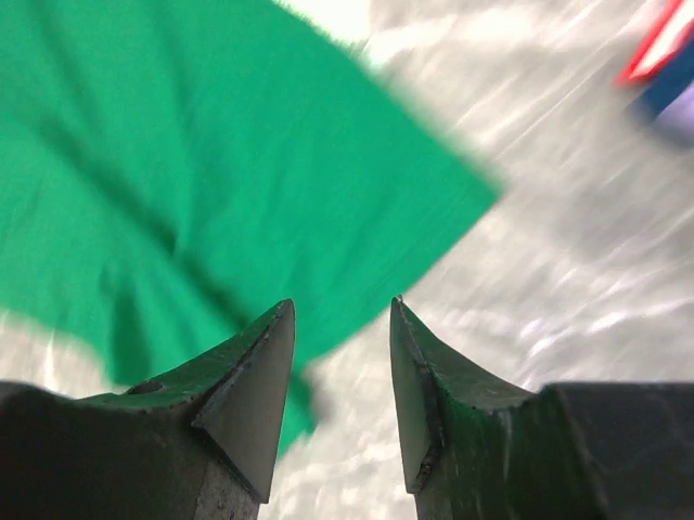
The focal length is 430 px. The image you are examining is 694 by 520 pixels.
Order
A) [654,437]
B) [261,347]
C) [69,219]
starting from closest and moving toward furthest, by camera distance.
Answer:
[654,437], [261,347], [69,219]

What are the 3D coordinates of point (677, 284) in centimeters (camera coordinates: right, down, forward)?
(19.9, 1.6, 26.1)

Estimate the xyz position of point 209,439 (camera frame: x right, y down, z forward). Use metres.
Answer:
(-0.023, 0.029, 0.067)

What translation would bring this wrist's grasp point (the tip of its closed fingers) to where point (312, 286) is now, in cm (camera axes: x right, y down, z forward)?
(-2.5, 0.2, 15.6)

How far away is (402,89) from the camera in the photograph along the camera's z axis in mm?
250

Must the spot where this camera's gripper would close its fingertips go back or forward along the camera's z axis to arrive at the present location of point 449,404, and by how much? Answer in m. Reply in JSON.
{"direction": "back", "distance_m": 0.084}

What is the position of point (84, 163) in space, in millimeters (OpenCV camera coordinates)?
(-195, -68, 303)

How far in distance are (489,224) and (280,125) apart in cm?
14.7

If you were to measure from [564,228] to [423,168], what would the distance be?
0.309 ft

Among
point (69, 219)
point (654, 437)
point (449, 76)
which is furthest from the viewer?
point (69, 219)

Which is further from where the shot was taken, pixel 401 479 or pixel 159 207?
pixel 401 479

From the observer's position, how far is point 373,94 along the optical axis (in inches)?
9.99

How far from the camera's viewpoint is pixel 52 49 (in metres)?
0.277

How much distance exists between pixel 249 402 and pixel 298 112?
213 millimetres

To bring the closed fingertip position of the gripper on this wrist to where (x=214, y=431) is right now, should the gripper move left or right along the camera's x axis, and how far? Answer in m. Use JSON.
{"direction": "left", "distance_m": 0.018}

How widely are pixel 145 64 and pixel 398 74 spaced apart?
162mm

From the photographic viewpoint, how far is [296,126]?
0.880ft

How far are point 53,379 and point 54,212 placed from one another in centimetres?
16.7

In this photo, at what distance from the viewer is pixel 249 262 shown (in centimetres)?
30.8

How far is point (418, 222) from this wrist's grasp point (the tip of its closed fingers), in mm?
141

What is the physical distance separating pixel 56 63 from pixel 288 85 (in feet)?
0.528

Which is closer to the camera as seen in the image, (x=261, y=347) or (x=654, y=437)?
(x=654, y=437)

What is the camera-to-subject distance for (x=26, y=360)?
0.384 meters

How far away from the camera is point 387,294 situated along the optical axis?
298 mm

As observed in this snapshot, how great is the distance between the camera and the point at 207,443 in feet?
0.218

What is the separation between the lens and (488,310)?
289mm

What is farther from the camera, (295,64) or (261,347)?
(295,64)
